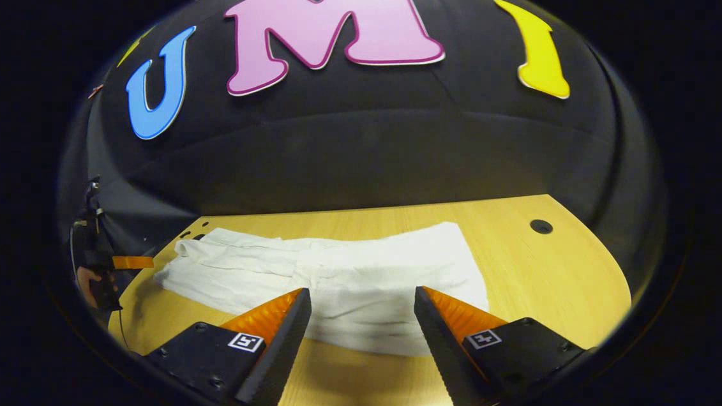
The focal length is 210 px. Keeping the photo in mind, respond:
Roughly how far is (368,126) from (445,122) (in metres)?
0.14

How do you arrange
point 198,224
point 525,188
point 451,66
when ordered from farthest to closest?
point 198,224, point 525,188, point 451,66

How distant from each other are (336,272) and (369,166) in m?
0.23

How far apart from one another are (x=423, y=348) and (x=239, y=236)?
1.538 ft

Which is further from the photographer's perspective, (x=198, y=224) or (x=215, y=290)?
(x=198, y=224)

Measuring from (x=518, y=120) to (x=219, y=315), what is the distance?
0.70 meters

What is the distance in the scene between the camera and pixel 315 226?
44.5 centimetres

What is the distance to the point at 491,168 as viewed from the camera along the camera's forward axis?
38.3cm

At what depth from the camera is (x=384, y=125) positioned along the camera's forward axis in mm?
336

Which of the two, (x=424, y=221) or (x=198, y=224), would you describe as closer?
(x=424, y=221)

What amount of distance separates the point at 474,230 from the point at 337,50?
443 millimetres

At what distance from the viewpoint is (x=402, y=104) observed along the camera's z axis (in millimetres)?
309

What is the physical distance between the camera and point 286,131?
339mm

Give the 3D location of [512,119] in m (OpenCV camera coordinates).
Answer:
(0.314, -0.196, 0.302)

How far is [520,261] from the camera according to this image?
25.1cm

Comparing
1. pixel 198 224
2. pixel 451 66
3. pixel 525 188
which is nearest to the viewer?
pixel 451 66

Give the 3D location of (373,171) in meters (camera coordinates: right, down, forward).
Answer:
(0.024, -0.071, 0.401)

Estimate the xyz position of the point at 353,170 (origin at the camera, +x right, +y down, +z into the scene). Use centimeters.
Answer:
(-1.5, -7.4, 39.9)

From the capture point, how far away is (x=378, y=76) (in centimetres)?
27.6

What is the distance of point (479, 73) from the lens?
25.2 cm

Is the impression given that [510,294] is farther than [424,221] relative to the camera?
No

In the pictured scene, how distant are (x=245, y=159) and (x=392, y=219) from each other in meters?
0.35

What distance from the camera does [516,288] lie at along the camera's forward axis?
20.9cm
